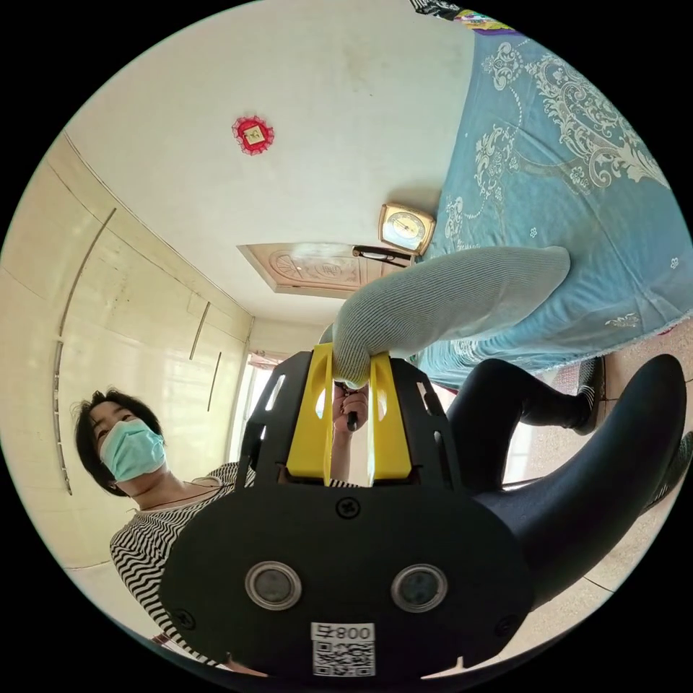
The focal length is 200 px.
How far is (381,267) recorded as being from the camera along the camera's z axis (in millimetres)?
2055

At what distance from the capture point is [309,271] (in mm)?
2366

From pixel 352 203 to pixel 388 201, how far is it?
258 millimetres

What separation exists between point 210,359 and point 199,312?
2.780ft

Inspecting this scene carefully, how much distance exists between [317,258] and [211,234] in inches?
47.60

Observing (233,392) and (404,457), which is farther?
(233,392)

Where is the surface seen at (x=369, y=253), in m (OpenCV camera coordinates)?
(0.206, -0.902, 1.723)

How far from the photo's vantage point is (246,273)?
95.65 inches

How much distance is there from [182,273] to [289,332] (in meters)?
2.231

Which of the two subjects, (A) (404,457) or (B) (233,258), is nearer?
(A) (404,457)

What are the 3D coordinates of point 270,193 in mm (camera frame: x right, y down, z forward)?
(-571, -1180, 1182)

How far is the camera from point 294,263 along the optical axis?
2.244m

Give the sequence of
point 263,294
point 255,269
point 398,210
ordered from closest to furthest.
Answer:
1. point 398,210
2. point 255,269
3. point 263,294

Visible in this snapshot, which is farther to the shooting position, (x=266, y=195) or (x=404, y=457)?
(x=266, y=195)

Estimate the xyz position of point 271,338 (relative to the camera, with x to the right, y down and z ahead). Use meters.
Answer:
(-1.541, -0.279, 3.957)

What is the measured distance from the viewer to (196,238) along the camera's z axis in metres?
1.702

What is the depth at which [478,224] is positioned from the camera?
0.542 m

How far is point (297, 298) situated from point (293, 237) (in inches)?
52.14

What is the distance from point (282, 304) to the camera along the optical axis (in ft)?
10.771

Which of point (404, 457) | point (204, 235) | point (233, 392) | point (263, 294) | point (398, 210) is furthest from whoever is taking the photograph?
point (233, 392)

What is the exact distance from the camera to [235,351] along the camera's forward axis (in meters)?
3.723

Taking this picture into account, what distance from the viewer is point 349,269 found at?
7.251ft

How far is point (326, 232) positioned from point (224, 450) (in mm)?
4421
